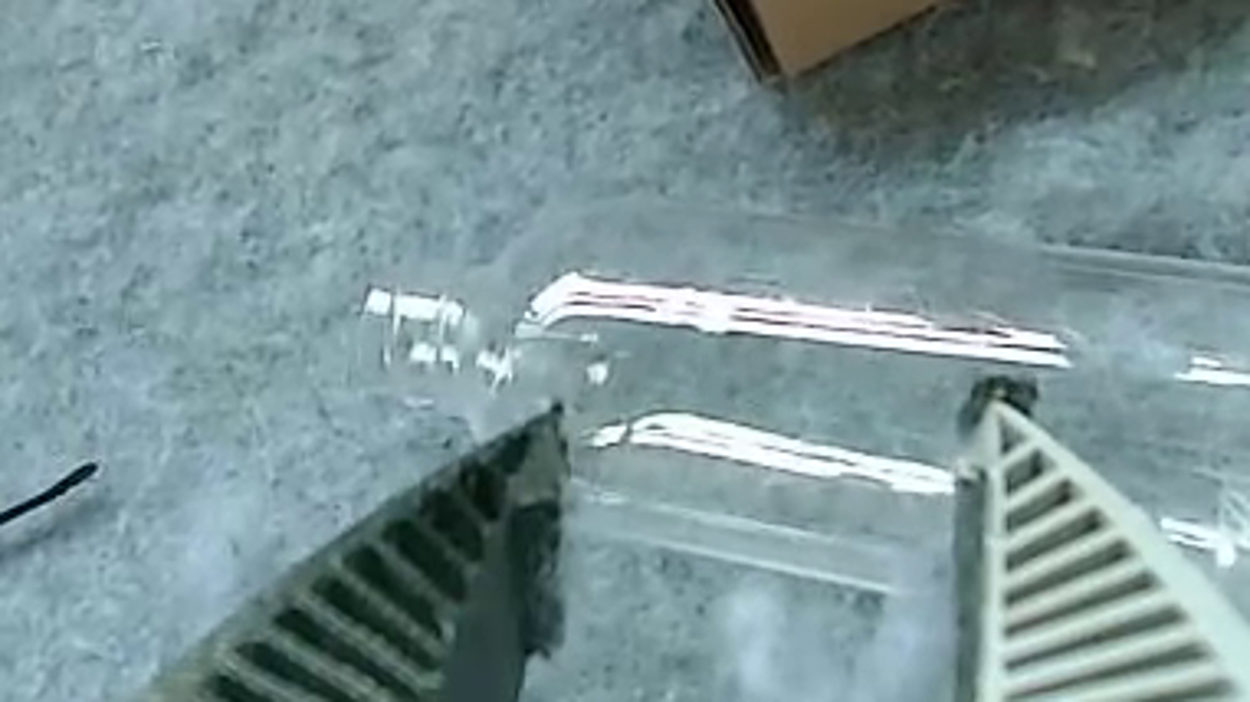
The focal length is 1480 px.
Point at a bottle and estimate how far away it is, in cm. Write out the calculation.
Pixel: (759, 375)
Edge pixels: (816, 574), (864, 226)
Span in the image = √((864 - 816)² + (574 - 226)²) = 351 px
Actual span ≈ 4.6 cm
Distance = focal length · actual span / span in the image = 1480 · 4.6 / 351 = 19.4 cm
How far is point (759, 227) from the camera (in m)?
0.204
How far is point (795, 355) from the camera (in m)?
0.197
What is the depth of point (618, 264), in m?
0.209
